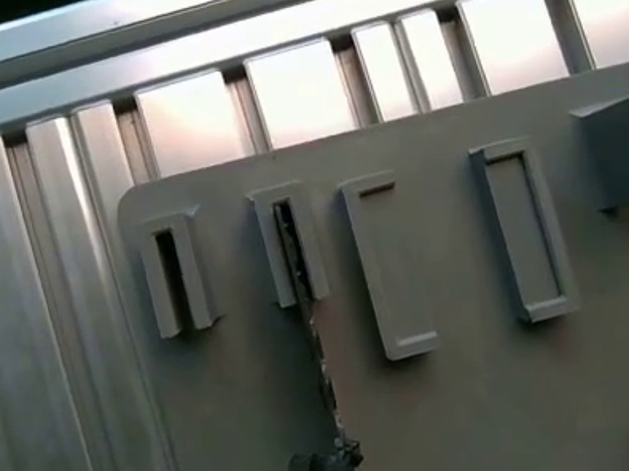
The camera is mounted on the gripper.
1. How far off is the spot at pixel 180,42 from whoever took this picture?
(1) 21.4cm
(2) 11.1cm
1
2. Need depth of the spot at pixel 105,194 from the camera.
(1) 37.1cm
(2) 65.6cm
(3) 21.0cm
3
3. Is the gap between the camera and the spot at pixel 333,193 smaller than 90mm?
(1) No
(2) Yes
1
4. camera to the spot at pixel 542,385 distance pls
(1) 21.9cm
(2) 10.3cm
1
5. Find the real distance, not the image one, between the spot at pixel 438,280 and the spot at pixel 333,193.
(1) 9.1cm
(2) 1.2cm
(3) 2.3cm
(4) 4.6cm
4
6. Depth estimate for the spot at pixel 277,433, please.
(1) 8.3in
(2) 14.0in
1
